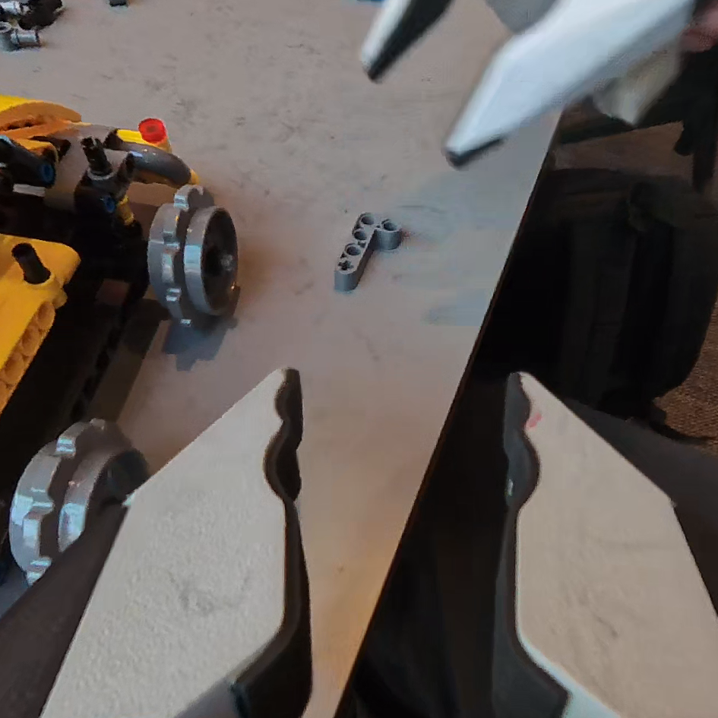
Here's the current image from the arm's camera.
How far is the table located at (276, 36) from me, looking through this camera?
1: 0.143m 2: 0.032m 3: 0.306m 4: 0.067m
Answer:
3
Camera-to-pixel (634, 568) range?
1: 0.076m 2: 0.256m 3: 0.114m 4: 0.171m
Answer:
1
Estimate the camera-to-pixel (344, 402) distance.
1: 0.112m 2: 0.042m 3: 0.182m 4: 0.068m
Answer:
3
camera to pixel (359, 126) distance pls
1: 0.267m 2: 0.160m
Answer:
1
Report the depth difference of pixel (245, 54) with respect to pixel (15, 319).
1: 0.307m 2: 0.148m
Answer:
2
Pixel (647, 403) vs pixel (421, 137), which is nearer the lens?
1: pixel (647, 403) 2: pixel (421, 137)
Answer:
2
